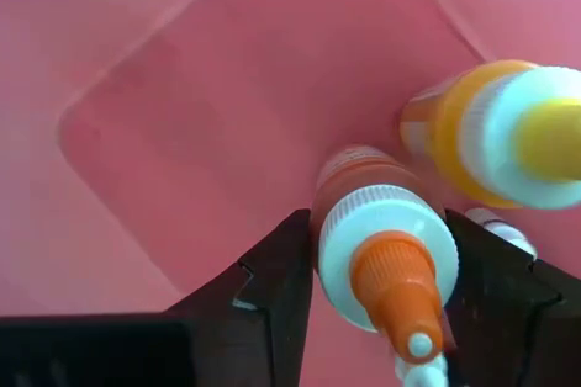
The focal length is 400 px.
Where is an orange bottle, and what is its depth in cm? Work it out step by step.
Position in the image: (387, 252)
Opposite edges: (317, 265), (454, 244)
Size in pixels = sqrt((454 - 317)^2 + (265 - 244)^2) = 139 px
Physical size: about 2.8 cm
Depth = focal length * physical size / size in pixels = 400 * 2.8 / 139 = 8.1 cm
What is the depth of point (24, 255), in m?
0.176
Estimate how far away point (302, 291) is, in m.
0.084
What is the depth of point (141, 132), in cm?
17.0
